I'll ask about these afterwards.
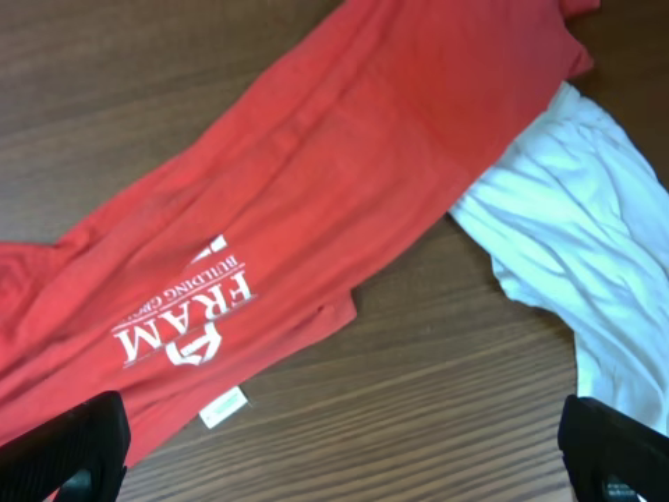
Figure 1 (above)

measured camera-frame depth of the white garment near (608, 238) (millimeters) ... 328
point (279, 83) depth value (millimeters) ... 369
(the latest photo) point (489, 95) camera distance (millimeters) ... 359
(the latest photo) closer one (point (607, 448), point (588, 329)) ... point (607, 448)
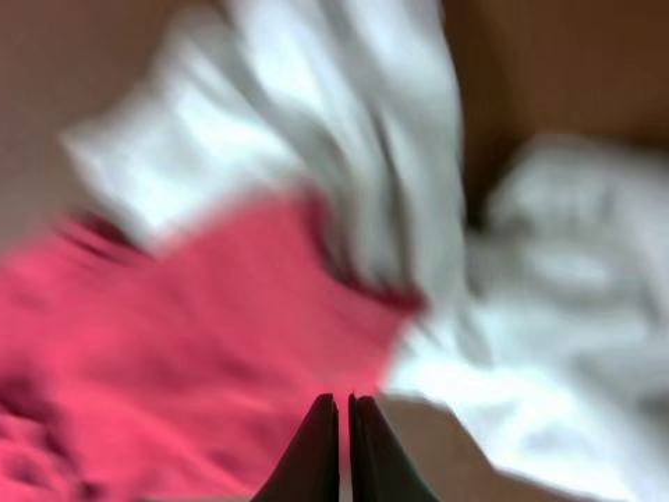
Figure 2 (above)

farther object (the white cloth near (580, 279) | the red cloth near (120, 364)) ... red cloth
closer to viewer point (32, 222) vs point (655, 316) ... point (655, 316)
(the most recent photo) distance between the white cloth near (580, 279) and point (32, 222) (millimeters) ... 250
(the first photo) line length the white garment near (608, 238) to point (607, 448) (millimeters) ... 299
